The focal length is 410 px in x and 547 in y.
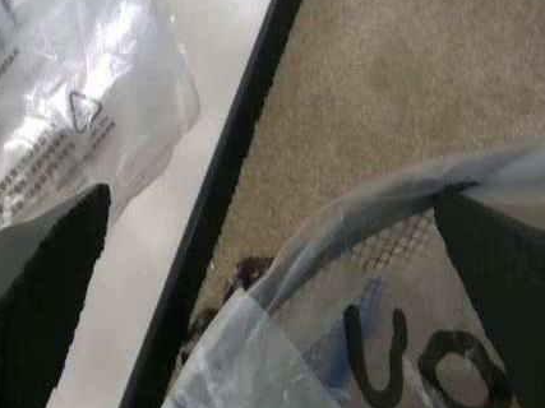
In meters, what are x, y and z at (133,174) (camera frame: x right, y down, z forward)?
(-0.088, -0.014, 0.254)

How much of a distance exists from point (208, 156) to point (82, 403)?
0.751 ft

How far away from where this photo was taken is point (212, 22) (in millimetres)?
454

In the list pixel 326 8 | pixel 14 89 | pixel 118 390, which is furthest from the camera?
pixel 326 8

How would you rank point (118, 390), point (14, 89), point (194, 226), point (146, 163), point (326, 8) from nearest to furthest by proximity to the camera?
point (14, 89) < point (146, 163) < point (118, 390) < point (194, 226) < point (326, 8)

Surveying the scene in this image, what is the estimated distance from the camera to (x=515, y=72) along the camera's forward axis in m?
0.43

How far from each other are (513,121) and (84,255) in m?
0.42

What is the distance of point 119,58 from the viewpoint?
0.734ft

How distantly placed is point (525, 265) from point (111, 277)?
0.34 meters

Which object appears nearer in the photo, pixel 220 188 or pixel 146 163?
pixel 146 163

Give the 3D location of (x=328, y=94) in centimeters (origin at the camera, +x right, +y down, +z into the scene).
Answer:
(6.7, -10.0, 51.7)

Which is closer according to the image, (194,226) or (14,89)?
(14,89)

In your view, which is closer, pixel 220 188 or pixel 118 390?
pixel 118 390

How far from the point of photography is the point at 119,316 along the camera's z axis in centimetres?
37.7

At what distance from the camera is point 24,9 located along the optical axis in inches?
7.62

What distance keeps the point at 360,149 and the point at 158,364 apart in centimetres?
27.6

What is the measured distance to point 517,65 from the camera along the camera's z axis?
1.420ft

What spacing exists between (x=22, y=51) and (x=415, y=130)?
0.38 metres

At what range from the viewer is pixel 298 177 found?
483 mm

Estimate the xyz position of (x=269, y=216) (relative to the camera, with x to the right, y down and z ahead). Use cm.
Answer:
(-0.4, 1.1, 47.5)

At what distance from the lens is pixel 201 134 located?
17.89 inches

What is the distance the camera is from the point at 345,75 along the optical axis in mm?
520

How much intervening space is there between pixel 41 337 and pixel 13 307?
1.2 centimetres
